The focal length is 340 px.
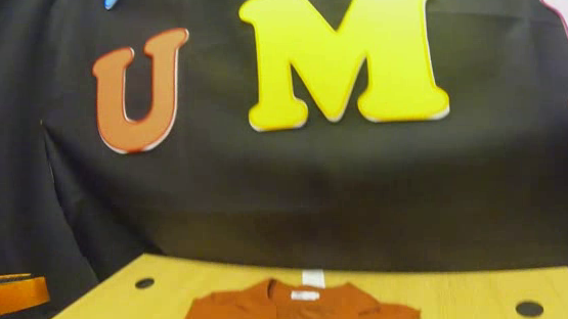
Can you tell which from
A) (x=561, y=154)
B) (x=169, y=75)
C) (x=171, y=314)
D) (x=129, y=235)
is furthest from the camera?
(x=129, y=235)

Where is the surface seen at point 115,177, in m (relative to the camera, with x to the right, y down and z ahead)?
(-0.438, 0.035, 0.769)

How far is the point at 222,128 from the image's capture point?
2.128ft

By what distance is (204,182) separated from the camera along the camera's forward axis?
685 mm

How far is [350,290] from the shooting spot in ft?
1.83

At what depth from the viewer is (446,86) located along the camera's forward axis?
48.6cm

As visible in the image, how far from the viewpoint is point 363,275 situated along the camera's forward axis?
0.64 m

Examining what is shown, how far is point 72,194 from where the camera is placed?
87.1cm

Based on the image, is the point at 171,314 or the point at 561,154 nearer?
the point at 561,154

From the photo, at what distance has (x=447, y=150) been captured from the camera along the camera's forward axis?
499 millimetres

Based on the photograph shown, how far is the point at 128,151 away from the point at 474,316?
835 millimetres

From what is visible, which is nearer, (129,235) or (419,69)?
(419,69)

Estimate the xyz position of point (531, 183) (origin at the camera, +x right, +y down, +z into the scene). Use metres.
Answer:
(0.434, 0.033, 0.462)

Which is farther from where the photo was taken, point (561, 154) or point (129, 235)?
point (129, 235)

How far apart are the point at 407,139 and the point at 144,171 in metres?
0.58

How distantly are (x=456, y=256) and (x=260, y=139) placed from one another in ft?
1.53

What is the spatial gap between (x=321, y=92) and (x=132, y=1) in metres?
0.60

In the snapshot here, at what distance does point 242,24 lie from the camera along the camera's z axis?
611mm

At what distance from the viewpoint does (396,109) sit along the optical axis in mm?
521

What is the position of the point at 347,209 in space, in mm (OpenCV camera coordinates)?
(117, 104, 596)

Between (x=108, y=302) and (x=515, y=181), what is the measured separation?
35.92 inches

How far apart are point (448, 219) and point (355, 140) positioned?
0.24m

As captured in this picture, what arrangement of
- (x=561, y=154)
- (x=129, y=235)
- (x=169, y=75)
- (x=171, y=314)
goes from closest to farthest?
(x=561, y=154) → (x=171, y=314) → (x=169, y=75) → (x=129, y=235)
